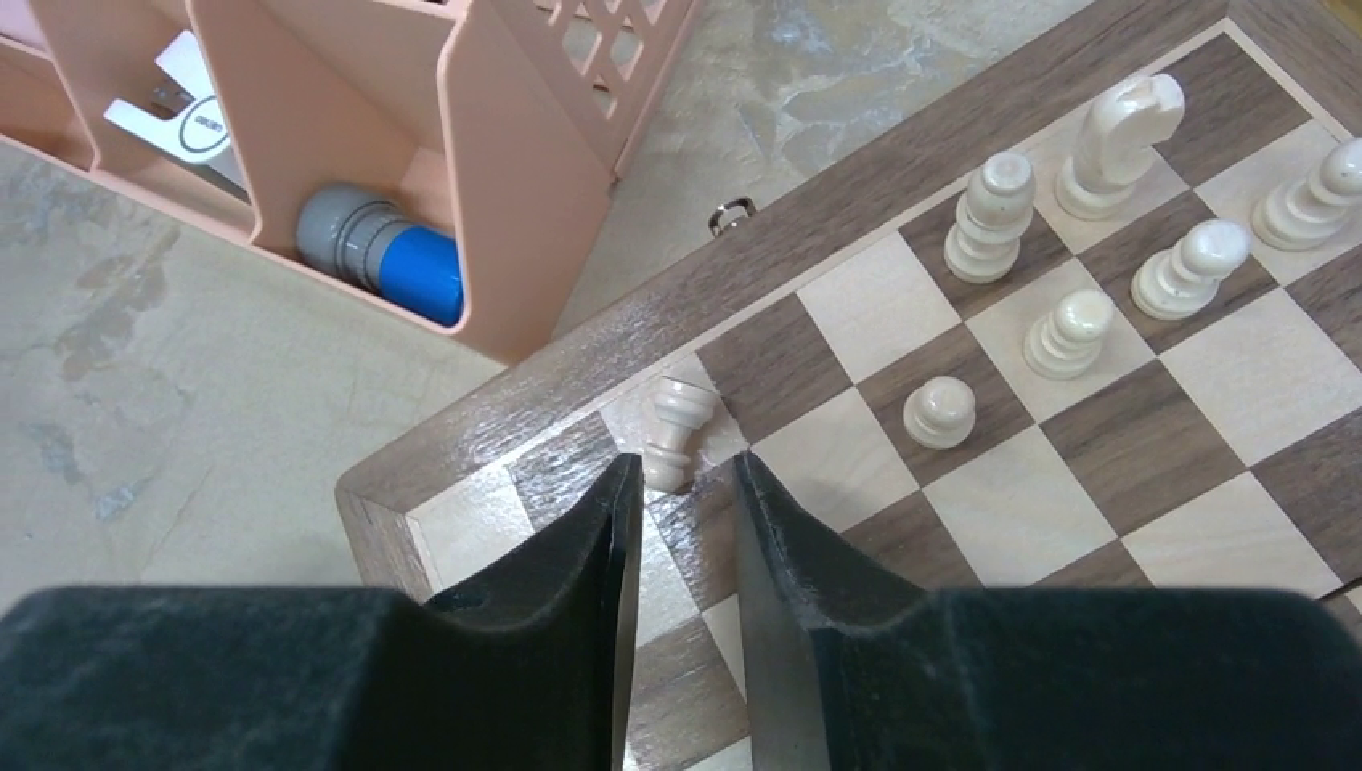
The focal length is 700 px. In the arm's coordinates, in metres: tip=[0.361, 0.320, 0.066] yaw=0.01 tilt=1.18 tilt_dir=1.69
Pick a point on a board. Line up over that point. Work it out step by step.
Board: at (1160, 473)
Going straight down, the gripper lands at: (717, 485)
Offset right in the picture ≈ 0.100 m
Offset up in the picture ≈ -0.001 m
Picture right, in the arm's axes = (cos(yaw), sin(yaw)) = (cos(0.01), sin(0.01)) = (1.000, 0.010)
Picture up, in the arm's axes = (-sin(yaw), cos(yaw)) = (-0.010, 1.000)
Move = offset right · picture right + offset up · picture up = 0.100 · (1.000, 0.010) + (-0.001) · (-0.010, 1.000) = (0.100, 0.000) m
Goal = tip + move = (0.361, 0.320) + (0.100, 0.000) = (0.461, 0.320) m
Length of the move = √(0.100² + 0.000²) = 0.100 m
Lined up before moving (within 0.02 m)? 0.100 ≥ 0.02, so no
